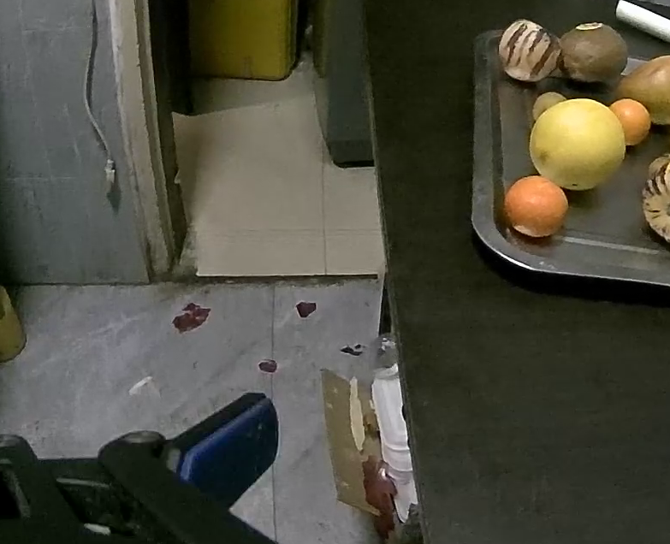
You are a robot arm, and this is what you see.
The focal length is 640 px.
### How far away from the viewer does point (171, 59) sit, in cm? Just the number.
163.0

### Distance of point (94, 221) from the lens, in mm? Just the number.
1192

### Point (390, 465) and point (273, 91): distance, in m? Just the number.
1.346

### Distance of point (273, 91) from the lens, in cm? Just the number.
183.3

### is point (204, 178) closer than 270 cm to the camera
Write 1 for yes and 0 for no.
1

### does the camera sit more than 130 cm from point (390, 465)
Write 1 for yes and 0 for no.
0

